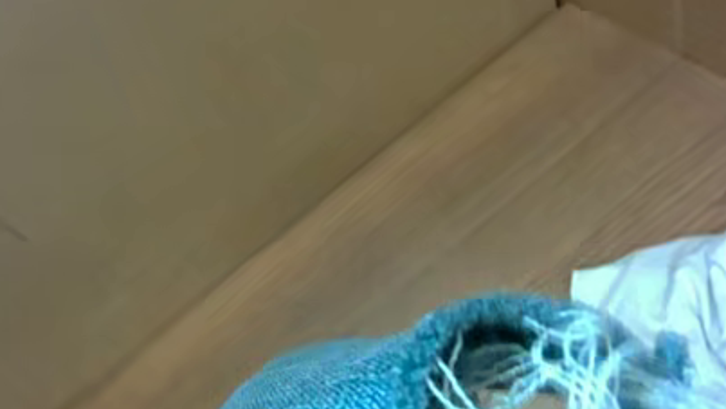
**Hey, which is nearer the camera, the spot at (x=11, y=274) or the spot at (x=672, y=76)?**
The spot at (x=11, y=274)

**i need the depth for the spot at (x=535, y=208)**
Around 64 centimetres

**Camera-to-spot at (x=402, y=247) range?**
Around 67 centimetres

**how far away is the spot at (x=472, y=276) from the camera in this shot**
Around 62 centimetres

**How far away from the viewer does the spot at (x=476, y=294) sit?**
Around 61 centimetres

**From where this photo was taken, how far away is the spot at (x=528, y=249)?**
Around 62 centimetres

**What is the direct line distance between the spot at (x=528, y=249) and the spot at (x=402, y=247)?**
Around 14 centimetres

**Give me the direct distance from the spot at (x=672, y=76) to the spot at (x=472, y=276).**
Around 31 centimetres

